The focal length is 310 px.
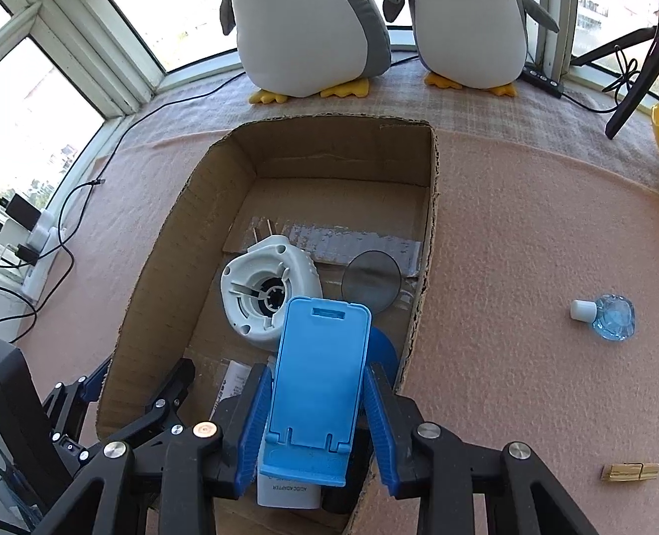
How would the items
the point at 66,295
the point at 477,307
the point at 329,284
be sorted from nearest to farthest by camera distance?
1. the point at 477,307
2. the point at 329,284
3. the point at 66,295

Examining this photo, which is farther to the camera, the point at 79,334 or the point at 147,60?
the point at 147,60

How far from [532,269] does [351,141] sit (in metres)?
0.15

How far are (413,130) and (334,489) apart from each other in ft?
0.69

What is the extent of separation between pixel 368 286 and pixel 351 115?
0.11 metres

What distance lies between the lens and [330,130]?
20.4cm

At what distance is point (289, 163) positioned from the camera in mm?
246

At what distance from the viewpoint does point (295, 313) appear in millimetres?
125

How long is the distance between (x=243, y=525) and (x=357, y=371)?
0.374 feet

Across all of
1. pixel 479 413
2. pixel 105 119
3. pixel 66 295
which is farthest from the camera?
pixel 105 119

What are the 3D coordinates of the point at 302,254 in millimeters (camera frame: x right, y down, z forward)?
(-15, -7, 170)

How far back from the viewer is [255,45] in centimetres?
26.9

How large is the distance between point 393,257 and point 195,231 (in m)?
0.14

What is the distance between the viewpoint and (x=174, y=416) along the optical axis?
0.482 feet

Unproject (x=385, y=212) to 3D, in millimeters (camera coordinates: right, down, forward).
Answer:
(41, -40, 219)

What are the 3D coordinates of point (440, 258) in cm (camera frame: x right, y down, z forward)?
(7.5, -0.7, 19.8)

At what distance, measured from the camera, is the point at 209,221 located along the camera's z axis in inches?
8.94

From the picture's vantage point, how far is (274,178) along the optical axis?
0.26 metres

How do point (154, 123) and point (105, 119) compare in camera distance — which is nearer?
point (154, 123)

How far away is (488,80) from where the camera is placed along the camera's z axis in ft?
0.81

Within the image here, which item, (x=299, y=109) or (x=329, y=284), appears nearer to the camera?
(x=329, y=284)

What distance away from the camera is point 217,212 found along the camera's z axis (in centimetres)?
23.3

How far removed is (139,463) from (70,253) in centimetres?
42.8
